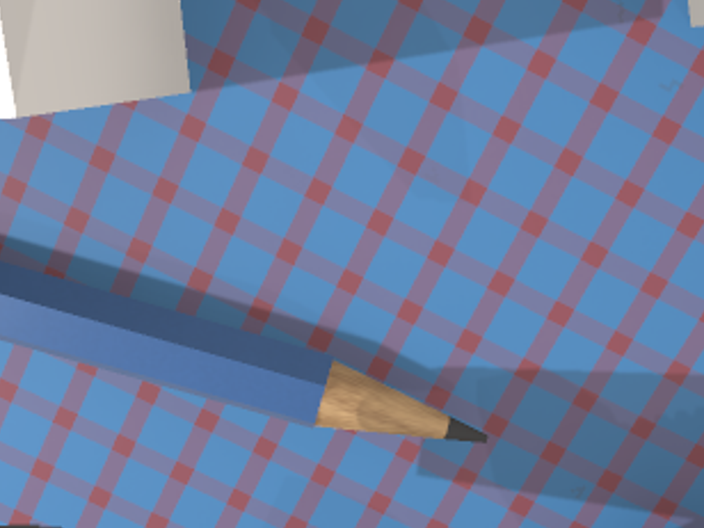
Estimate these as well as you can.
range the pencil located at [28, 307] to the spot at [282, 8] = 0.048m.
Euclidean distance the spot at [344, 440] to the spot at [200, 435] = 0.020m.
measured depth of the pencil located at [28, 307] = 0.116m.
the spot at [586, 474] camera distance = 0.126m.
dist the spot at [282, 485] to the spot at [216, 508] = 0.010m.
